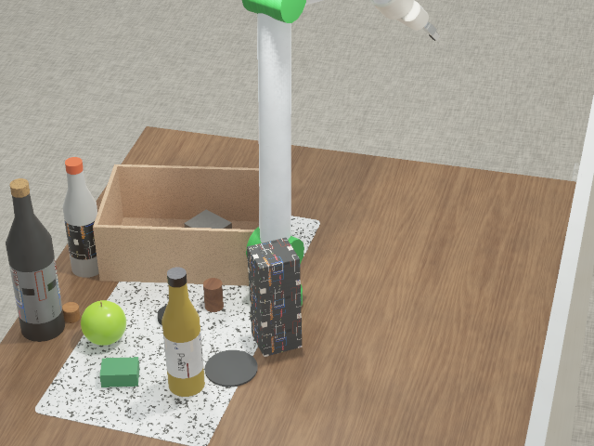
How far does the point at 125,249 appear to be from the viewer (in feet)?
8.133

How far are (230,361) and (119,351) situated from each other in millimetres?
193

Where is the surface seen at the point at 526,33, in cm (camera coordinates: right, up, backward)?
(78.4, 64.5, -477.5)

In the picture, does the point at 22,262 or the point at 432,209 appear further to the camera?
the point at 432,209

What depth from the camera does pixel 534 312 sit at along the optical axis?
2.428m

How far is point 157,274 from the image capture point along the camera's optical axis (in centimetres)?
250.6

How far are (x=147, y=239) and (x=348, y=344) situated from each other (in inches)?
15.88

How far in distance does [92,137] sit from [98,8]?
0.861m

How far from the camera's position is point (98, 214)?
8.160 feet

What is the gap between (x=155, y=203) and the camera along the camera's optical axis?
104.50 inches

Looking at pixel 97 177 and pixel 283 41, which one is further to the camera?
pixel 97 177

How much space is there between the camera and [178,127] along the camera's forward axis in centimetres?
433.3

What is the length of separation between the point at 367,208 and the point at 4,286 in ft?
4.516

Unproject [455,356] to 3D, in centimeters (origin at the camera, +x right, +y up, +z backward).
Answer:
(26.5, -22.3, -234.0)

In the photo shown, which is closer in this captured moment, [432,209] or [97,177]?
[432,209]

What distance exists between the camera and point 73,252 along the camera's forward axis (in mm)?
2510

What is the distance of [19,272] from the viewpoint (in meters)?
2.311
